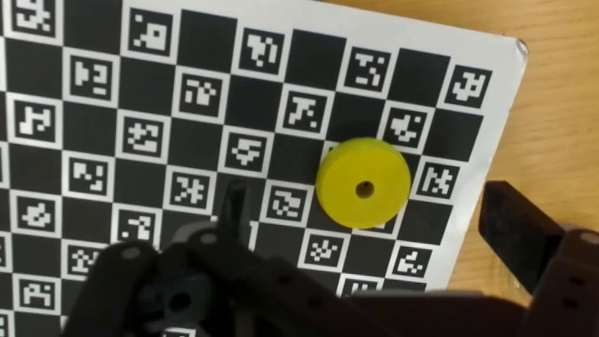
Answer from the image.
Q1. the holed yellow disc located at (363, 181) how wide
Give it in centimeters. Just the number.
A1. 3.7

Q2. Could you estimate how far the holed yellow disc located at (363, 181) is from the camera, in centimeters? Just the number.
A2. 16.7

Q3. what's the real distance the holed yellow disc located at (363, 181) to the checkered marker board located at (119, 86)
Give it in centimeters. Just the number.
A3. 9.9

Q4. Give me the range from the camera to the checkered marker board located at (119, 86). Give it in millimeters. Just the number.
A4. 161

